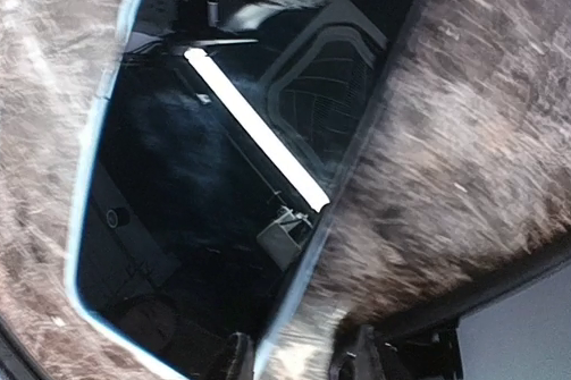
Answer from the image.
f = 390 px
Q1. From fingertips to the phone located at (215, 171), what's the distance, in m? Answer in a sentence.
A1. Right now, the phone located at (215, 171) is 0.057 m from the gripper tips.

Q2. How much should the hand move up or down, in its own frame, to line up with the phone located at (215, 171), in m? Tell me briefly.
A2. Move 0.033 m up.

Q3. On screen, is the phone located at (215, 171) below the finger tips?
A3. No.

